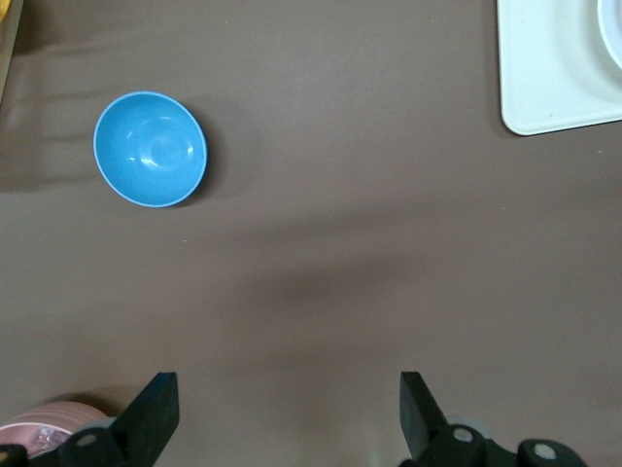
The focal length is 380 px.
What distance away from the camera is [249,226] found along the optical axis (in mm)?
519

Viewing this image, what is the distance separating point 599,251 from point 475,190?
0.201 metres

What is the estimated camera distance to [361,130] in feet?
1.595

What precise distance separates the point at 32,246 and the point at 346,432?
548 mm

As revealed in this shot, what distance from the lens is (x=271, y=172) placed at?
1.643 ft

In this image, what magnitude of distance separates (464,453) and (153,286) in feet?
1.721

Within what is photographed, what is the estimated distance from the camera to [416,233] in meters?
0.519

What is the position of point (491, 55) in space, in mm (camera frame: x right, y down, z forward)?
(219, -225, 462)

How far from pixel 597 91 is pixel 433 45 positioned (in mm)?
216

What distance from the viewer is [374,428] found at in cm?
60.0

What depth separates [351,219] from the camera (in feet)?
1.691

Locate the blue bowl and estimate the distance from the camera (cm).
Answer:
(152,149), 48.5 cm

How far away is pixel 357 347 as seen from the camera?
56.4 cm

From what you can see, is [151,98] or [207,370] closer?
[151,98]

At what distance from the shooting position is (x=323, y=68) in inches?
18.42

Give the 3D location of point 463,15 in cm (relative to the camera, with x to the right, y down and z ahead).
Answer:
(18.0, -26.9, 45.1)

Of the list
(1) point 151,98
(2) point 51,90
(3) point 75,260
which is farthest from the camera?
(3) point 75,260

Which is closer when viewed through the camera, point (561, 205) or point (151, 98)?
point (151, 98)
